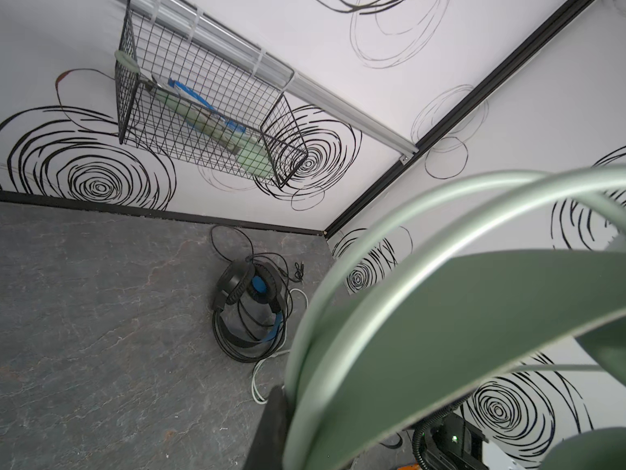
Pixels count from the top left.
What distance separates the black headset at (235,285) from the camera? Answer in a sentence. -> The z-distance from the camera to the black headset at (235,285) is 58.6 centimetres.
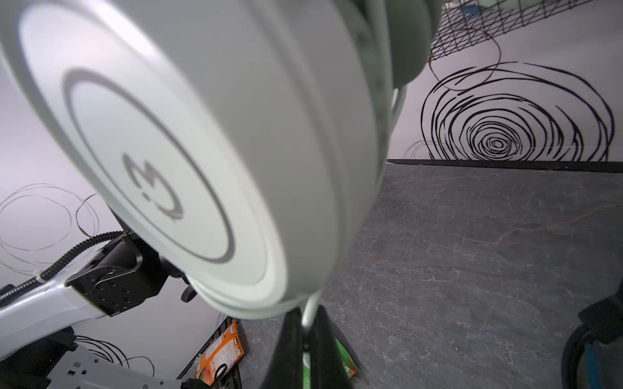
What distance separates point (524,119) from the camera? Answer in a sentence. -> The z-distance from the camera to point (524,119) is 40.8 centimetres.
